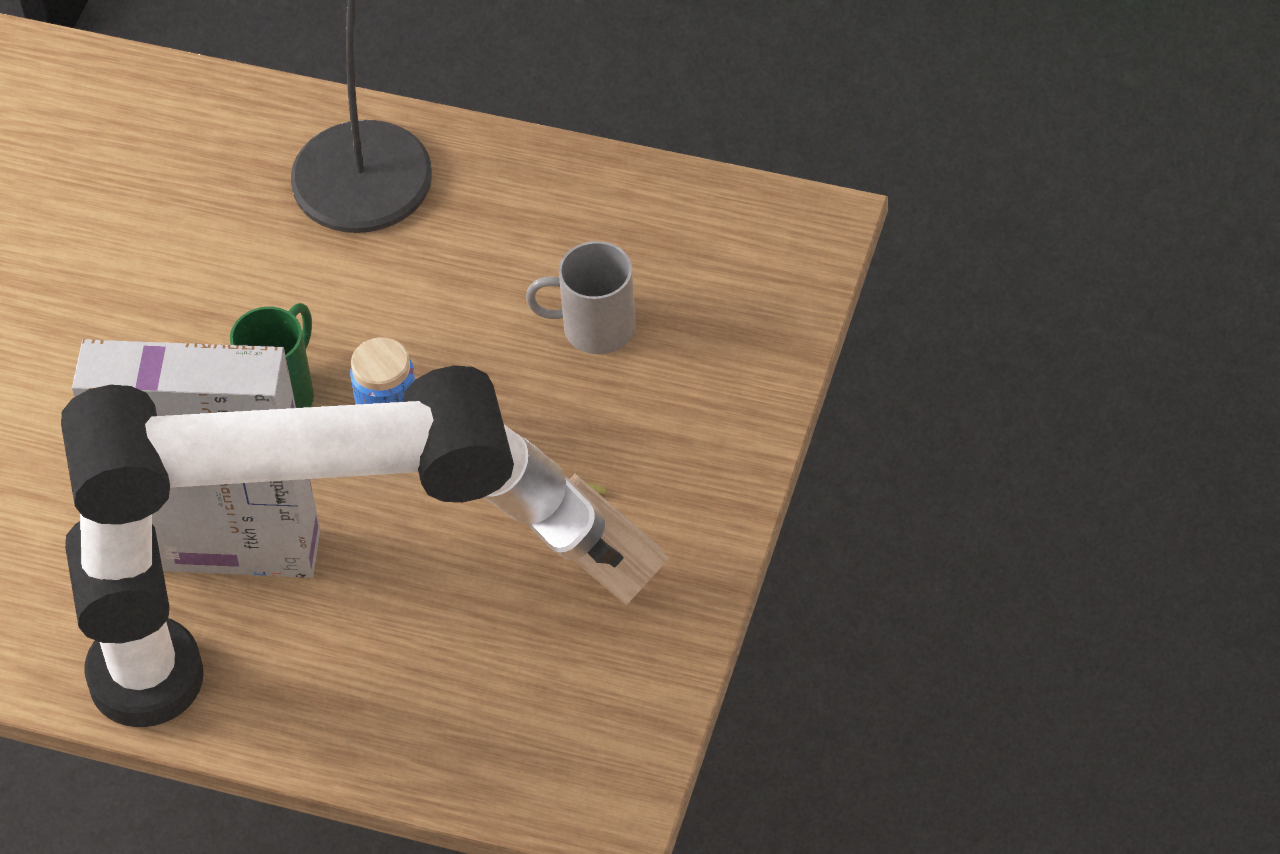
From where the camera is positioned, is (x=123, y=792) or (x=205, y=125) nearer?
(x=205, y=125)

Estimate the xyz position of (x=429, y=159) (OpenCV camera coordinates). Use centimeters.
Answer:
(-23.1, -29.3, 388.4)

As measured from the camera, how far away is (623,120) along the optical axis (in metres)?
5.032

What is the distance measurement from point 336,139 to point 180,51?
0.792 ft

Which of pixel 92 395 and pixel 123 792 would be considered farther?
pixel 123 792

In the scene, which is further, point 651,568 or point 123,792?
point 123,792

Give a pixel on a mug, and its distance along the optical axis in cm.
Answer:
(592, 297), 365.9 cm

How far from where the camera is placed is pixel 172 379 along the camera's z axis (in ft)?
10.982

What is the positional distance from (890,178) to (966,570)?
662mm

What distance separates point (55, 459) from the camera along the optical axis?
145.00 inches

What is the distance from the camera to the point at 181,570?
11.780 feet

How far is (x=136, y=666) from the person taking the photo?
11.280ft

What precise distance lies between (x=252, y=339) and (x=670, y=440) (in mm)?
447

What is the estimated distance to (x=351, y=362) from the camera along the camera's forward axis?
3572mm

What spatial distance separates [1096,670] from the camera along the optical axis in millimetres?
4467

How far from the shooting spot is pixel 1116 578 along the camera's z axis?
4.547 metres

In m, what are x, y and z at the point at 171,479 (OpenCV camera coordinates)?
(-0.424, 0.047, 3.208)

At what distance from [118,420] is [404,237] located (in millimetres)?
712
